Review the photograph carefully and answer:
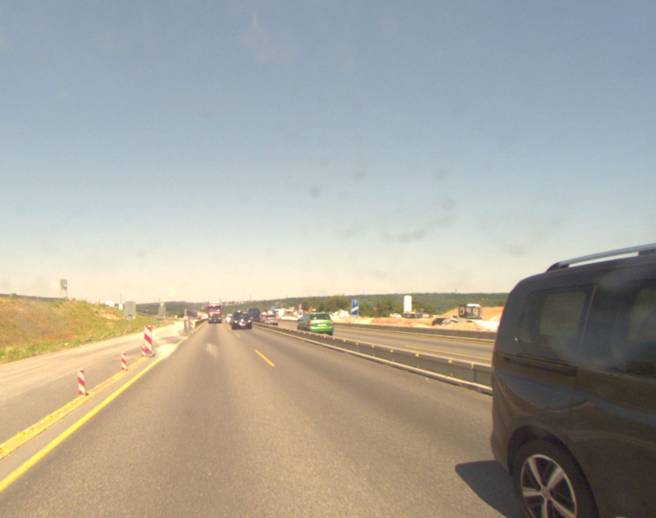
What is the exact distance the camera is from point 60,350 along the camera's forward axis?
2085 centimetres

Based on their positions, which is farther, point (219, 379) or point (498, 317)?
point (219, 379)

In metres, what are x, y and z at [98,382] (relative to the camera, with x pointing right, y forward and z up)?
(-5.81, 10.31, -3.08)

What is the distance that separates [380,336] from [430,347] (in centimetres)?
871

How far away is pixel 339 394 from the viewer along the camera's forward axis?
30.4 ft

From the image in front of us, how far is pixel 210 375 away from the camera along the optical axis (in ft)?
37.7

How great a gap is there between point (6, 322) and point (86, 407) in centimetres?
2342

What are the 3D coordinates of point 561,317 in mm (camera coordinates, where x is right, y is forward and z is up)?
(1368, 3250, -392)

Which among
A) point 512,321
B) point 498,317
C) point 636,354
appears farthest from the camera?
point 498,317

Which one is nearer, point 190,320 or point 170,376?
point 170,376

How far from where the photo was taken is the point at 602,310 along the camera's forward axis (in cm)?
316

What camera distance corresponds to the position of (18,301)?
30.8m

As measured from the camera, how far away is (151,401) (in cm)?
815

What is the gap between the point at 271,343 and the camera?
2345 centimetres

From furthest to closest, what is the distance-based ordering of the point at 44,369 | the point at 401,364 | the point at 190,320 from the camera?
the point at 190,320, the point at 44,369, the point at 401,364

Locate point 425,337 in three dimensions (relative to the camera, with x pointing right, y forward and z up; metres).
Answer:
(4.94, 26.75, -4.43)

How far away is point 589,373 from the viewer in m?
3.69

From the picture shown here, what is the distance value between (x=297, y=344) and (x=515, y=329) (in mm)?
19754

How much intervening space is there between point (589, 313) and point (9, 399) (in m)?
9.88

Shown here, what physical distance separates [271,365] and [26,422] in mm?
8286

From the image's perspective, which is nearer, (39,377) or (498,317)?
(498,317)

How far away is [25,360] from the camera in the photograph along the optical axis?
16.6 m

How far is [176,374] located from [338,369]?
4561 mm
